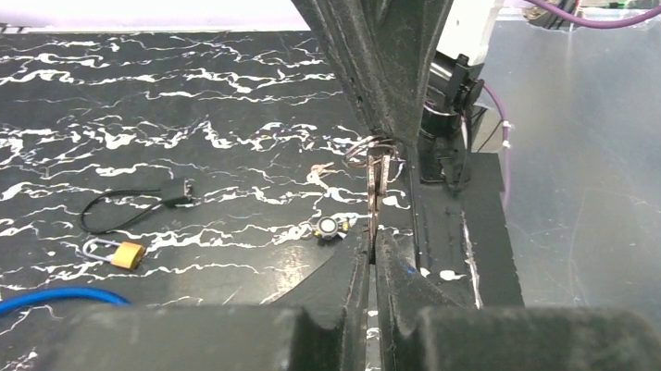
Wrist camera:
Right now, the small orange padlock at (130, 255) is 43.9 cm from the gripper tips.
